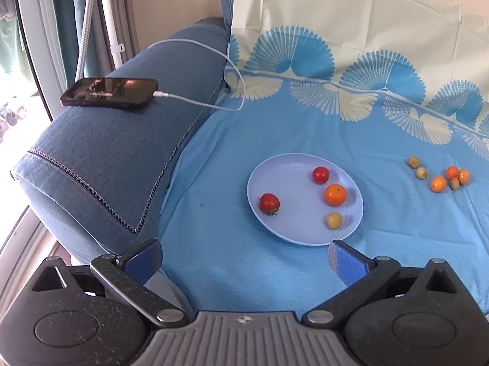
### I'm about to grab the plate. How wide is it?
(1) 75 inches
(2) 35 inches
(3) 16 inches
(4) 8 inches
(4) 8 inches

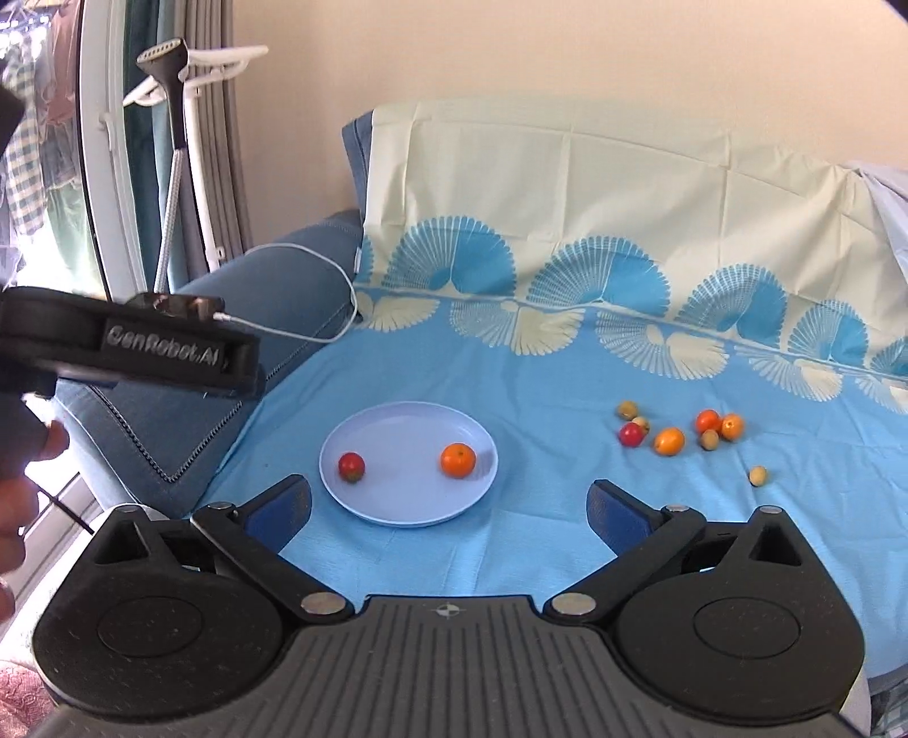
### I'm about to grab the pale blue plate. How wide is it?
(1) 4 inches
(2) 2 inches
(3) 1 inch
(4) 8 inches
(4) 8 inches

